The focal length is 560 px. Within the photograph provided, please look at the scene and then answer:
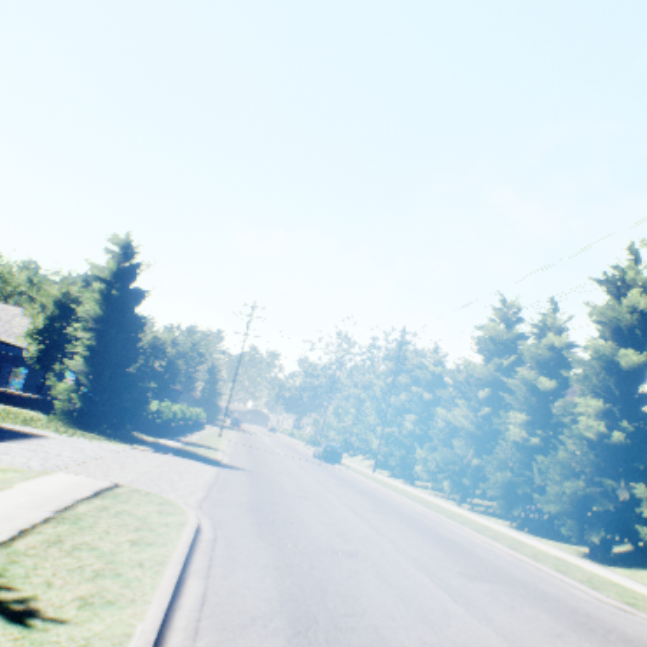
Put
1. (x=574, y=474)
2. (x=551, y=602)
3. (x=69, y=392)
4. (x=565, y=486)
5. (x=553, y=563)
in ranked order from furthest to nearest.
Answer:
(x=69, y=392), (x=574, y=474), (x=565, y=486), (x=553, y=563), (x=551, y=602)

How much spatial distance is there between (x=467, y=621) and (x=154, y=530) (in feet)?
16.8

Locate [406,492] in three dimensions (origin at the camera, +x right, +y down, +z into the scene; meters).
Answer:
(4.72, 9.46, 30.35)

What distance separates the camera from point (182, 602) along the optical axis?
6.47 meters

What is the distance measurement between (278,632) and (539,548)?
1449 cm

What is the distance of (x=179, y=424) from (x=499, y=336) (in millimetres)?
21911

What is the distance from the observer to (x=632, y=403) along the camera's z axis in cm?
1988

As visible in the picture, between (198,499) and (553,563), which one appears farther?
(553,563)

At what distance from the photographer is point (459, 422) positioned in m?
30.6

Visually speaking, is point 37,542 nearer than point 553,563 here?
Yes

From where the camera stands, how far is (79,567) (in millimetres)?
6632

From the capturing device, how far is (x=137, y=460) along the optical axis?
62.0ft

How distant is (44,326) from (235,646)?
32137 mm

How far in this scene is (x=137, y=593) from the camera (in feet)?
20.1

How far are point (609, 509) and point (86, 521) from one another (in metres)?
17.6

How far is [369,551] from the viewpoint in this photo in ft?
38.2

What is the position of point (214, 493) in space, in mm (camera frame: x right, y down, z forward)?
(-2878, 4653, 15172)

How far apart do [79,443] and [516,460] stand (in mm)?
18259

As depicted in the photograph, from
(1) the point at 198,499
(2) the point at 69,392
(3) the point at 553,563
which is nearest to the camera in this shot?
(1) the point at 198,499

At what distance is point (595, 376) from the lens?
67.4 feet

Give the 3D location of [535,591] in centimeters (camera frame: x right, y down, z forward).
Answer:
(443, 560, 1101)

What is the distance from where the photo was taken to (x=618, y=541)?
22175 mm

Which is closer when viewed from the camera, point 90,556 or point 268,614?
point 268,614
